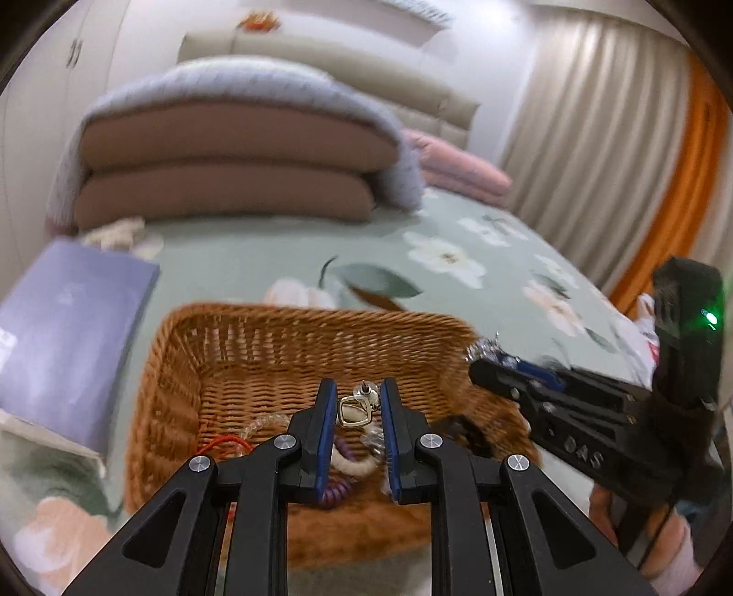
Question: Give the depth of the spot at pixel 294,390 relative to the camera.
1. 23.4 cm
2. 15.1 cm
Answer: 1

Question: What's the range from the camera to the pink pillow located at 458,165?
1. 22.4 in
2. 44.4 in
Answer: 2

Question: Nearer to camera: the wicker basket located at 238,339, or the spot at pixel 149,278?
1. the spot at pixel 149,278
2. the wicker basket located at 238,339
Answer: 2

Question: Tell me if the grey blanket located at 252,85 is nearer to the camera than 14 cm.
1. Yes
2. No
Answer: 2

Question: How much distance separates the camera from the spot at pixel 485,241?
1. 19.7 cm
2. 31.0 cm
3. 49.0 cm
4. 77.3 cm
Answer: 4

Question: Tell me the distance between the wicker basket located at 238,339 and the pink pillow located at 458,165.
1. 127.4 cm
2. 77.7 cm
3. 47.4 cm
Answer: 1

